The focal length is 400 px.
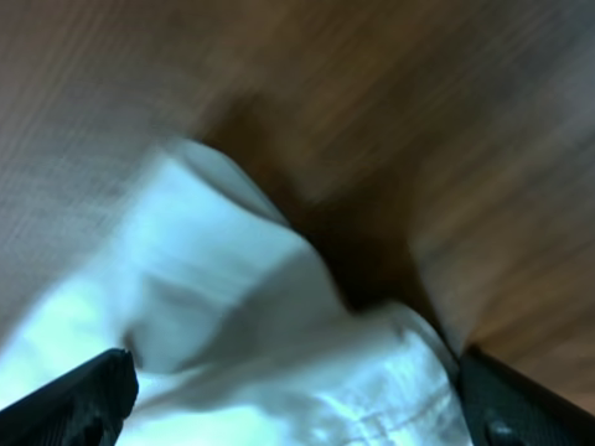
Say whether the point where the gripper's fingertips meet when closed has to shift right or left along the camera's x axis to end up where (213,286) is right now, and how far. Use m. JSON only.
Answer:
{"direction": "left", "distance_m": 0.019}

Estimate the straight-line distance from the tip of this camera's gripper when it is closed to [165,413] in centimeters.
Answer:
3.7

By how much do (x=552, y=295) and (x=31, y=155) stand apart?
11.7cm

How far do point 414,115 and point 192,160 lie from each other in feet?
0.146

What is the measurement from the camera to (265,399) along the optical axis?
93 millimetres

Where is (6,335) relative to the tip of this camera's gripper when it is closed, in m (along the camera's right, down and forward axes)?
(-0.087, -0.001, 0.025)

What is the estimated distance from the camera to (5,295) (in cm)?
11.2

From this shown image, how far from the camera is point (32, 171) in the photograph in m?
0.092

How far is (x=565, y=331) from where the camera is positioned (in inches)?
3.38

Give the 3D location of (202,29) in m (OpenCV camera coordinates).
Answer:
(-0.017, -0.035, 0.072)

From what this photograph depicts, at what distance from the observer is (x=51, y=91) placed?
83mm

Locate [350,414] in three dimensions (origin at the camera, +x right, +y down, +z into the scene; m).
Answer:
(0.012, 0.044, 0.092)

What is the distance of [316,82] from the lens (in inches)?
2.86

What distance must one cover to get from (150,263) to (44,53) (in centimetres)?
4.8

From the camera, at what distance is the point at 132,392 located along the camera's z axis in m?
0.096

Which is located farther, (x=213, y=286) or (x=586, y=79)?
(x=213, y=286)

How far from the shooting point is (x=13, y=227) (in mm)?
101

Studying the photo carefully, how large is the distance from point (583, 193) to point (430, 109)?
0.106 feet

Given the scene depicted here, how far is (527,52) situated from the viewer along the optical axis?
65 millimetres

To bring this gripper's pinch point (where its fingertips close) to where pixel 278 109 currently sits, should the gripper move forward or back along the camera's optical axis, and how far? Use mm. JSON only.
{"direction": "back", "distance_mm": 19}

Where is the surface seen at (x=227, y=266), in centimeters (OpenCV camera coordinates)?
(-1.6, 1.0, 9.0)

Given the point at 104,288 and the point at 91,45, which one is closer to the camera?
the point at 91,45

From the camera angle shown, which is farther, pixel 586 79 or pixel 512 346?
pixel 512 346

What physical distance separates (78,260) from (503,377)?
0.329 ft
